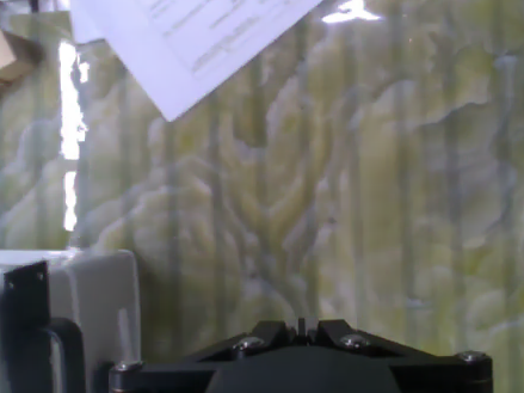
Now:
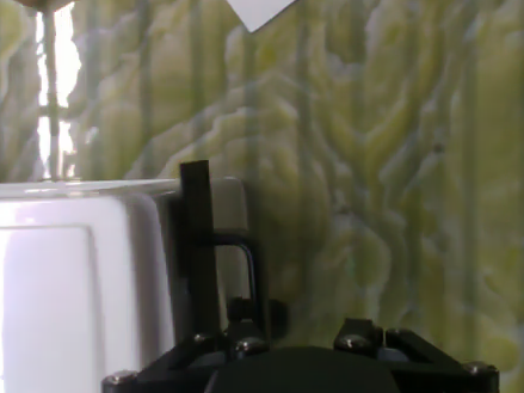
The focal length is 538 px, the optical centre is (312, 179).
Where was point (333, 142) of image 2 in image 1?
[241, 215]
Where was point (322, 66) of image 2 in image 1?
[231, 150]
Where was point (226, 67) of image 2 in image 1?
[149, 152]
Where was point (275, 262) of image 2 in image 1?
[192, 320]
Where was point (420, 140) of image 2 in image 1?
[315, 213]
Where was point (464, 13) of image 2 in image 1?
[350, 105]
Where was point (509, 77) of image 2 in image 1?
[389, 159]
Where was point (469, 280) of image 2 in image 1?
hidden
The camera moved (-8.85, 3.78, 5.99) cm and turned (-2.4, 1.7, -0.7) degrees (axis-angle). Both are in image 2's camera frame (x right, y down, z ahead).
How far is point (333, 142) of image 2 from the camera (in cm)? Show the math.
In image 1: (241, 215)
Lens distortion: small
Corrected for the turn = (241, 215) rotated by (2.4, -1.7, 0.7) degrees = (225, 192)
Parallax in x = 225 - 333 = -108 px
Pixels from centre = 225 - 312 = -87 px
Depth = (focal length * move right - pixels from centre * move ahead) / parallax = (538 * (-8.85) - (-87) * 5.99) / (-108) = (-4761.3 - (-521.13)) / (-108) = -4240.17 / (-108) = 39.3 cm
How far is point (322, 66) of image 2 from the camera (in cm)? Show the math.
In image 1: (231, 150)
Lens distortion: small
Corrected for the turn = (231, 150) rotated by (2.4, -1.7, 0.7) degrees = (215, 126)
Parallax in x = 215 - 322 = -107 px
Pixels from centre = 215 - 312 = -97 px
Depth = (focal length * move right - pixels from centre * move ahead) / parallax = (538 * (-8.85) - (-97) * 5.99) / (-107) = (-4761.3 - (-581.03)) / (-107) = -4180.27 / (-107) = 39.1 cm
